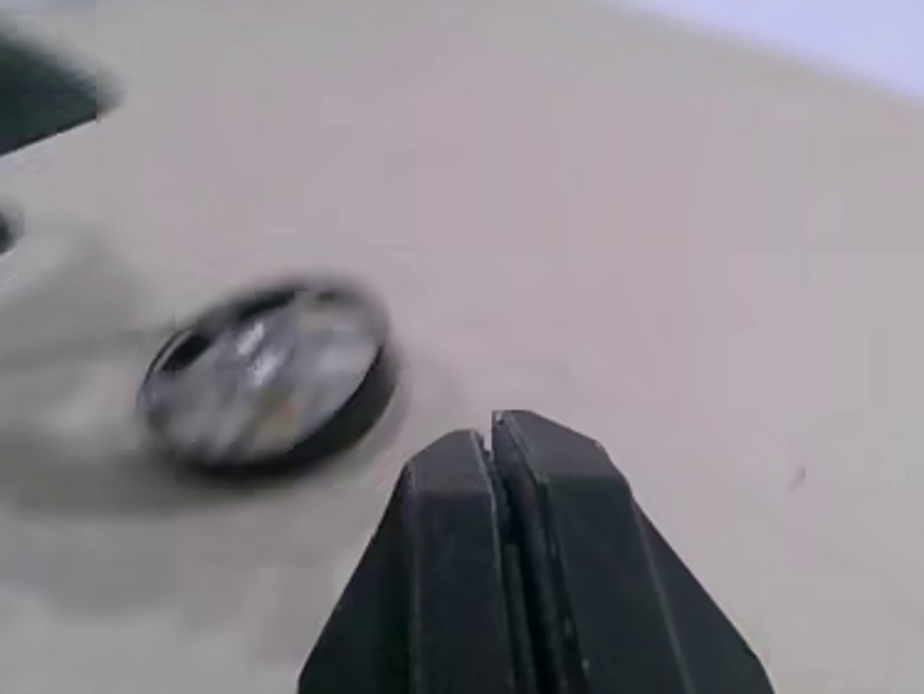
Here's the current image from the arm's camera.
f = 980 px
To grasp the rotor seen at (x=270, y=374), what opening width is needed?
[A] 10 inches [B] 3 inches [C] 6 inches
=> B
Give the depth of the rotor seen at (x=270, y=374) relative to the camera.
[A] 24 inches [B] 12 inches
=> B
